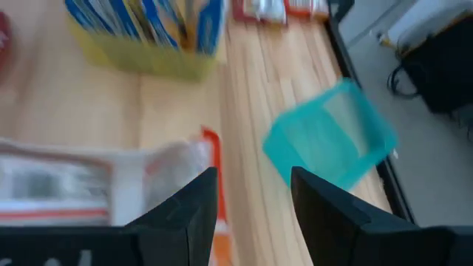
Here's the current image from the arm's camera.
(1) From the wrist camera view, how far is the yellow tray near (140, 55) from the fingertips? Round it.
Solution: ~27 centimetres
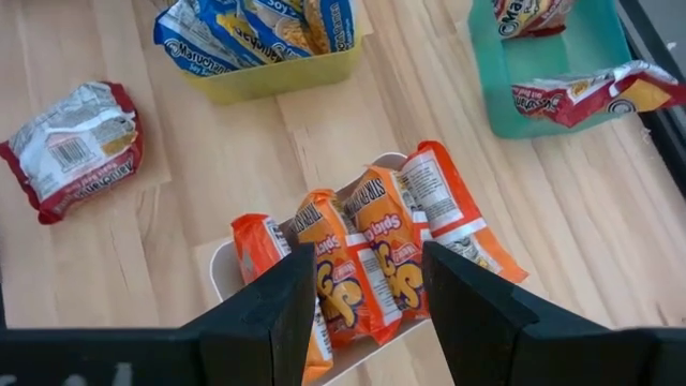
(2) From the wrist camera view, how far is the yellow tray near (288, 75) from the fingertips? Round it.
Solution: ~30 centimetres
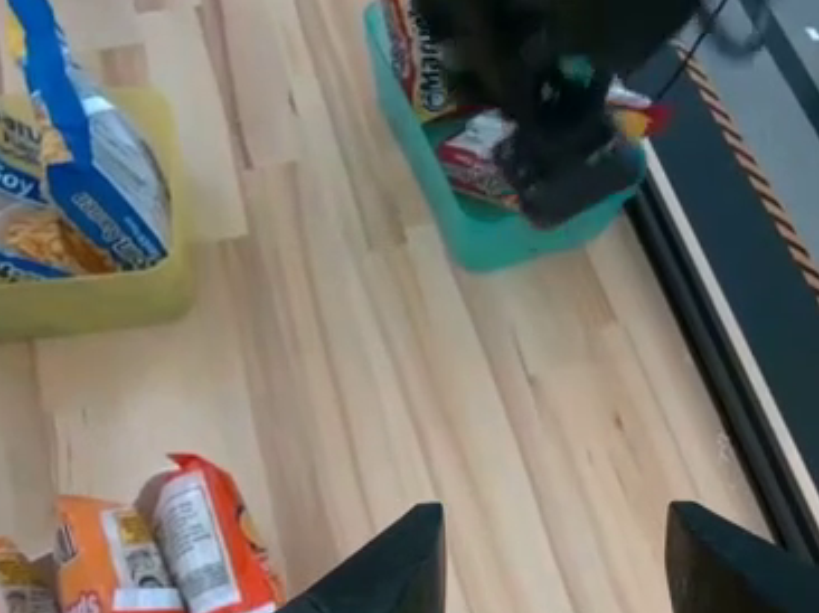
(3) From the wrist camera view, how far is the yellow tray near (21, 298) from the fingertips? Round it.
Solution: ~38 centimetres
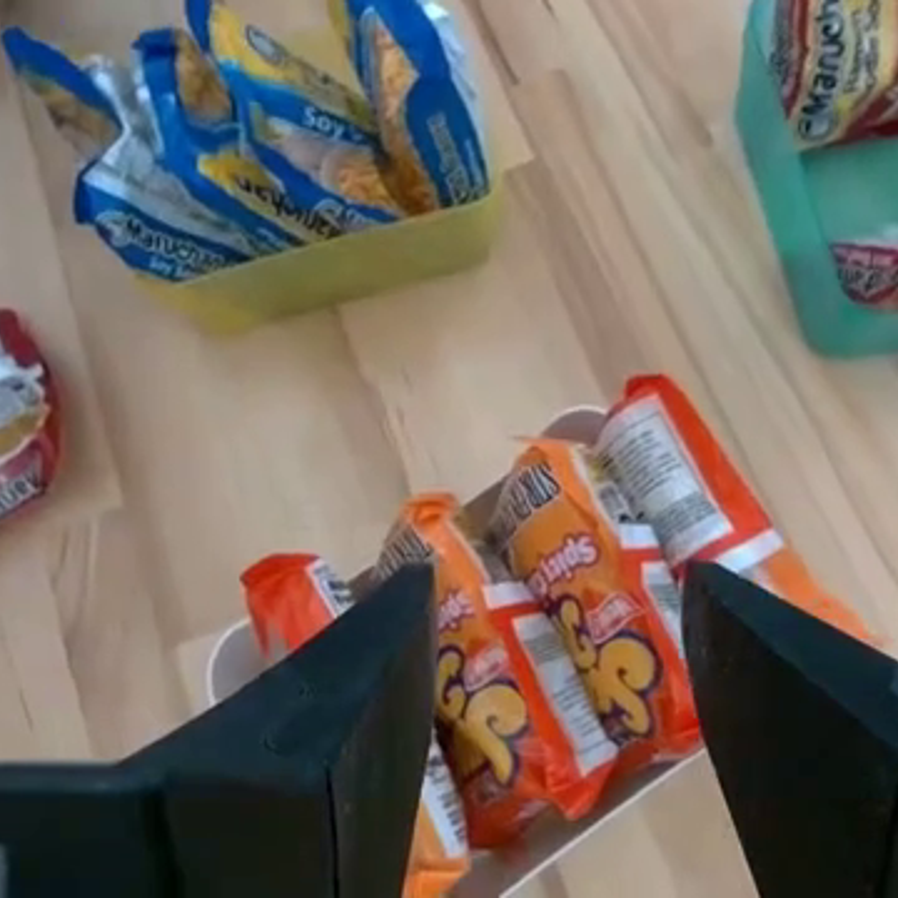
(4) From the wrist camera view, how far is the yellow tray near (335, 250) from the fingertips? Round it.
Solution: ~31 centimetres
